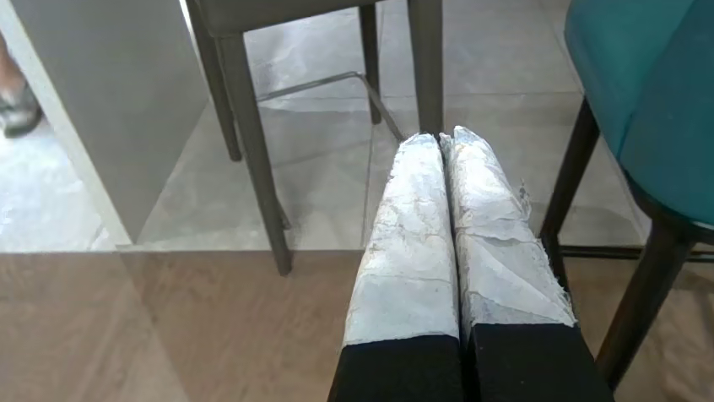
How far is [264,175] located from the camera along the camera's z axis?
3.207 feet

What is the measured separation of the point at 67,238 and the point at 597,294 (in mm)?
1151

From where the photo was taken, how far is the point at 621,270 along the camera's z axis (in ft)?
3.55

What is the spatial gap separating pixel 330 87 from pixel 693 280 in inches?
43.70

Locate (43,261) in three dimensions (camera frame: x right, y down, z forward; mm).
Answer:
(-682, 130, 1242)

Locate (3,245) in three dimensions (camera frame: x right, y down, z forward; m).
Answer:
(-0.794, 0.099, 1.287)

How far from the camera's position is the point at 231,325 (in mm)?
1074

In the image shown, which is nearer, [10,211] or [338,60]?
[10,211]

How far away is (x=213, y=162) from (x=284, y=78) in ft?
1.46

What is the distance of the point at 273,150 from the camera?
57.79 inches

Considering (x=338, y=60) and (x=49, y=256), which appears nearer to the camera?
(x=49, y=256)

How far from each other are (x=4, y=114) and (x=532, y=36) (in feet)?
5.44

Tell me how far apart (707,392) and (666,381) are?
64 mm

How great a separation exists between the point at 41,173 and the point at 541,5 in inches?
68.44

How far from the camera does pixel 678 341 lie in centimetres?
95.1

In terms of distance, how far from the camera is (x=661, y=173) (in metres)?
0.43

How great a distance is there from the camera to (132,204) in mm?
1242

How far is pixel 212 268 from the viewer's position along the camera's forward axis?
3.889ft

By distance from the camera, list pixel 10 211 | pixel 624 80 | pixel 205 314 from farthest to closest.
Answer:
pixel 10 211
pixel 205 314
pixel 624 80

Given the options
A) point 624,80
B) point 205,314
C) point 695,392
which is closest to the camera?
point 624,80

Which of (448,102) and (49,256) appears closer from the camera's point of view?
(49,256)

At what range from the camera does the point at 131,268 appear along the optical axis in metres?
1.20

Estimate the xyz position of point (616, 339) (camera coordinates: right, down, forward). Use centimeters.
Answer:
(29.0, 15.4, 59.8)
